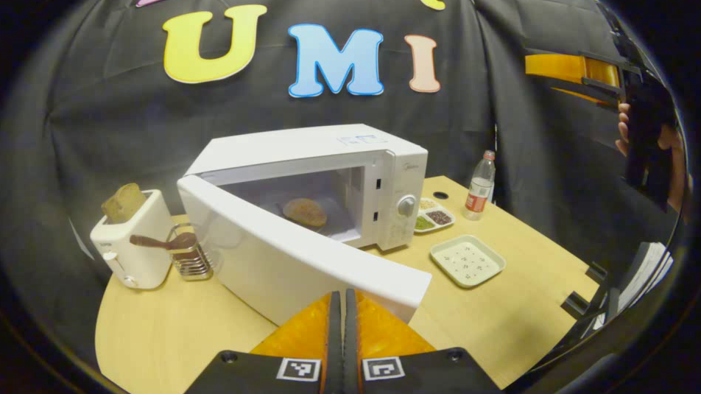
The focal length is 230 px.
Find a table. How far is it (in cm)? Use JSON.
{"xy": [180, 338], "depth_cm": 25.9}
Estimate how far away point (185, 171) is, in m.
0.623
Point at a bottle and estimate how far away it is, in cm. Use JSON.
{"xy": [479, 185], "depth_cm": 59.8}
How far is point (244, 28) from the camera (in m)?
0.533
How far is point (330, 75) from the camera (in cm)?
71.9
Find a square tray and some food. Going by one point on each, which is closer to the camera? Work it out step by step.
Square tray: at (467, 260), depth ≈ 50.3 cm
Food: at (305, 212), depth ≈ 57.4 cm
Compare the depths: 50.3 < 57.4
Closer: square tray
